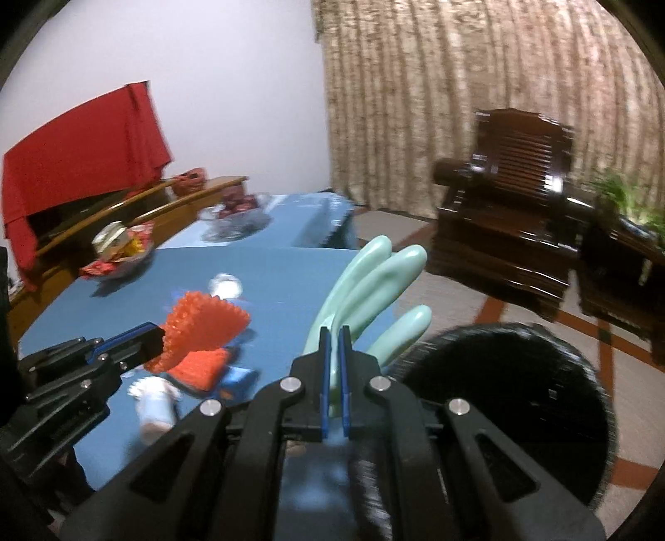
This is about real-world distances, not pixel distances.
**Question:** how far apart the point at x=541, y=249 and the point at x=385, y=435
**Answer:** About 1218 millimeters.

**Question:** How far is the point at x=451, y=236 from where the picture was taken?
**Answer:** About 1197 millimeters.

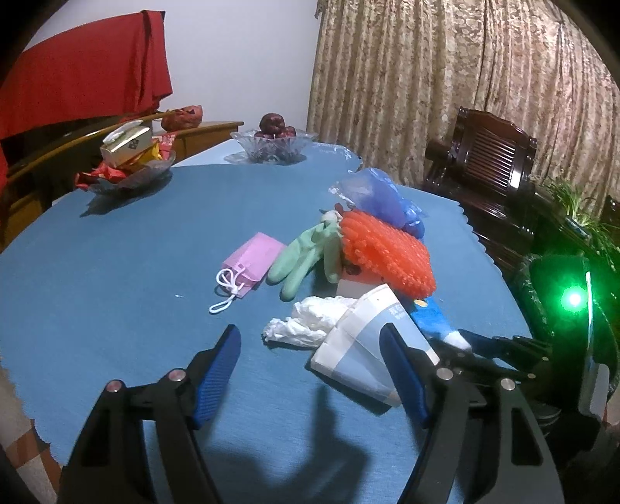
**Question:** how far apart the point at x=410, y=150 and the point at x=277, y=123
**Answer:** About 1741 millimeters.

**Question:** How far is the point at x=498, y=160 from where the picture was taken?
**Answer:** About 1242 millimeters.

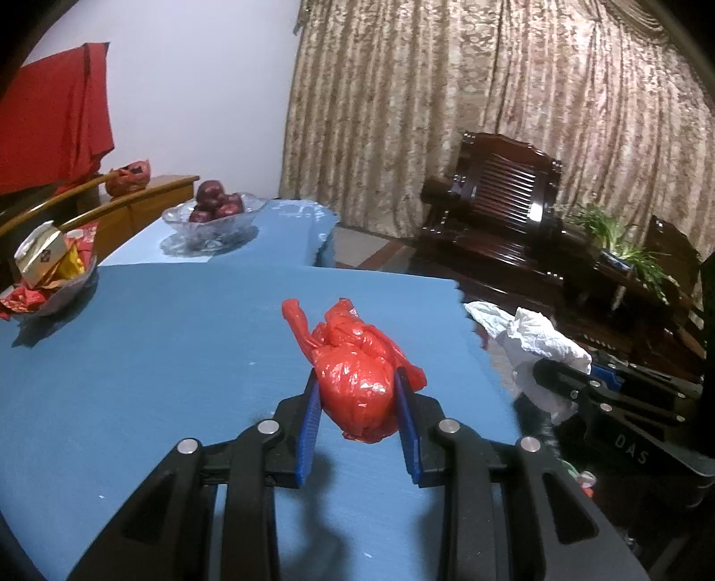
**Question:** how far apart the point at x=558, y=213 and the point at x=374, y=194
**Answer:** About 1437 millimeters.

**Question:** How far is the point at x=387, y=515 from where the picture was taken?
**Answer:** About 182 millimeters.

